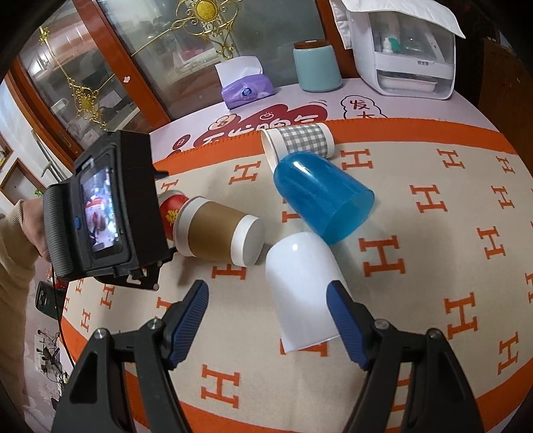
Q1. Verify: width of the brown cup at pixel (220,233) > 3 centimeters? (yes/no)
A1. Yes.

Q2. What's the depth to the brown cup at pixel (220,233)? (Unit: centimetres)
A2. 19.4

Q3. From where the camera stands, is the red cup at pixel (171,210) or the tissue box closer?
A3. red cup

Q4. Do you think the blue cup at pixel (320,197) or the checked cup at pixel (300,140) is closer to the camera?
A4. blue cup

